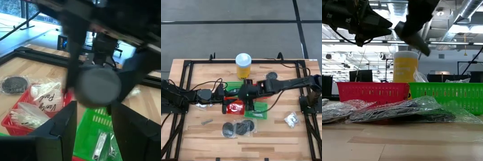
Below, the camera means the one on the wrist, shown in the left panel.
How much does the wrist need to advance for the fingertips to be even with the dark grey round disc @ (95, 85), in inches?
About 0.6 inches.

